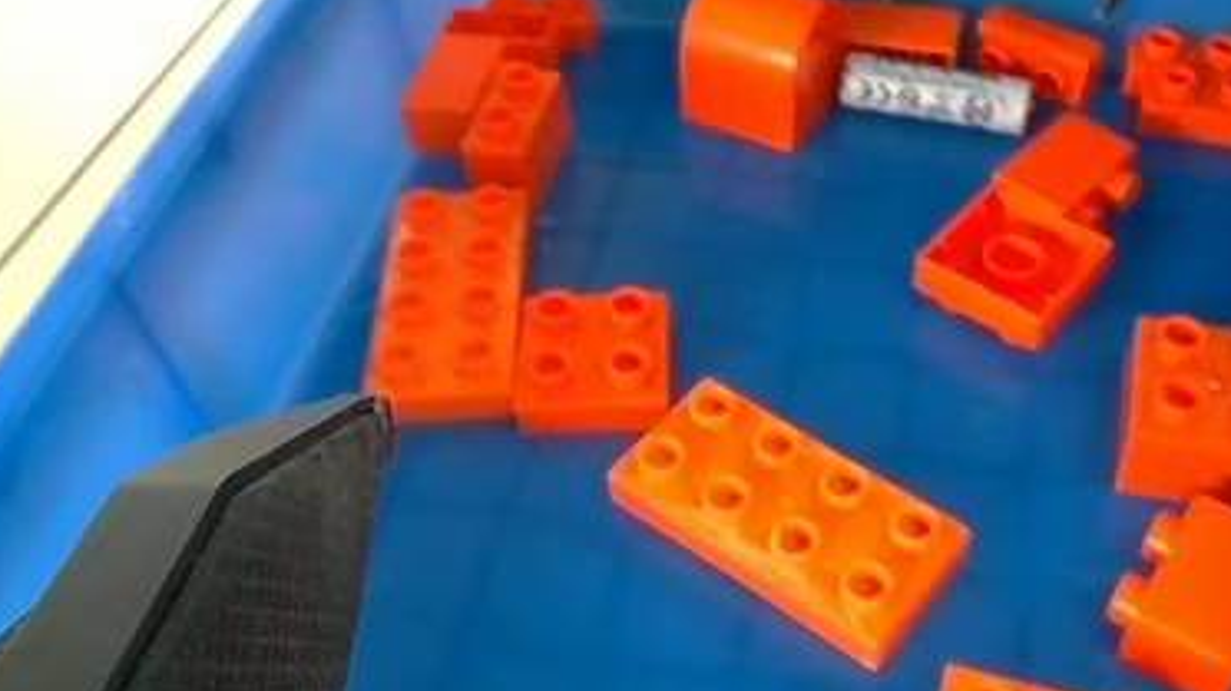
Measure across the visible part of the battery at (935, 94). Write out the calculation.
True span ≈ 4.4 cm
Edges: (843, 79), (1029, 110)
Apparent span = sqrt((1029 - 843)^2 + (110 - 79)^2) = 189 px
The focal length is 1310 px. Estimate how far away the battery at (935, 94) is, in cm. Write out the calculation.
Depth = focal length * true span / apparent span = 1310 * 4.4 / 189 = 30.5 cm
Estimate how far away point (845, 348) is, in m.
0.265
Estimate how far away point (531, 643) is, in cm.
22.4
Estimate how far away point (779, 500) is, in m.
0.231
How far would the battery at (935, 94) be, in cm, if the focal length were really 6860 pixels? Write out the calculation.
Depth = focal length * true span / apparent span = 6860 * 4.4 / 189 = 159.7 cm
